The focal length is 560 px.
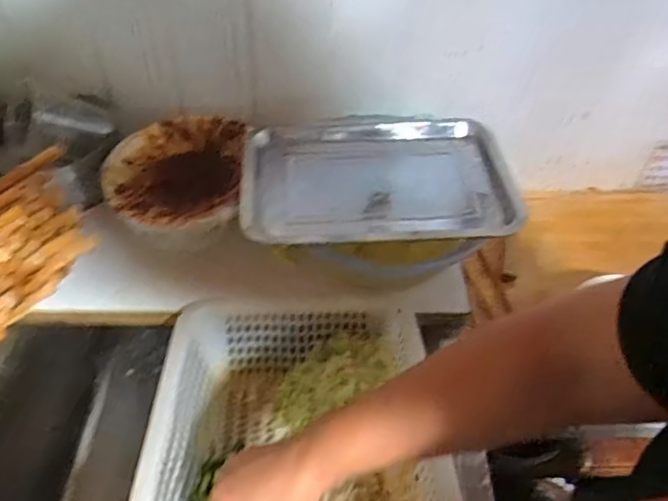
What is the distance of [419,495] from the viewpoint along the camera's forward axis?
0.481 metres

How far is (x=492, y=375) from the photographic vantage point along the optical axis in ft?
1.246

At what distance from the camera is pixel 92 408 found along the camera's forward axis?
0.799 meters

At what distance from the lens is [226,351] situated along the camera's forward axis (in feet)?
2.113

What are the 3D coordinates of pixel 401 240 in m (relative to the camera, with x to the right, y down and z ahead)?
(0.069, -0.010, 0.574)

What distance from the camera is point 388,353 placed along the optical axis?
23.91 inches

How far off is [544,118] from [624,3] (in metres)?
0.181

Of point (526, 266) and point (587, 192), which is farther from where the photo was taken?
point (587, 192)

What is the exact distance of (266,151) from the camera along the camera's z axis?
675 millimetres

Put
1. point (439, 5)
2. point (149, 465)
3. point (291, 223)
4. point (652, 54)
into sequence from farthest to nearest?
point (652, 54), point (439, 5), point (291, 223), point (149, 465)

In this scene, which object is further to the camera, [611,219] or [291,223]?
[611,219]

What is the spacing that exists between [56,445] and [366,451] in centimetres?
53.2

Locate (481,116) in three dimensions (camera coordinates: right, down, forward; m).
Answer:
(0.223, -0.204, 0.844)

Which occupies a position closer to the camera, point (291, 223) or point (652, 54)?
point (291, 223)

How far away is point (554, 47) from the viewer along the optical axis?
76.1 centimetres

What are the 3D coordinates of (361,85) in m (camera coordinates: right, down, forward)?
(0.041, -0.244, 0.827)

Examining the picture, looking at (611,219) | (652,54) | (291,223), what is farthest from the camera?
(611,219)

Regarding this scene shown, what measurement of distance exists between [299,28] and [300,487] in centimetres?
59.2

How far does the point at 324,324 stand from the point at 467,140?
11.12 inches

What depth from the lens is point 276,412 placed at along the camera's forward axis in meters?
0.604

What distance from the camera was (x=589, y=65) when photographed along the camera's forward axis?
0.780 m

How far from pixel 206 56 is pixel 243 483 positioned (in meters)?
0.566

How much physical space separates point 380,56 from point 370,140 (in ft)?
0.527
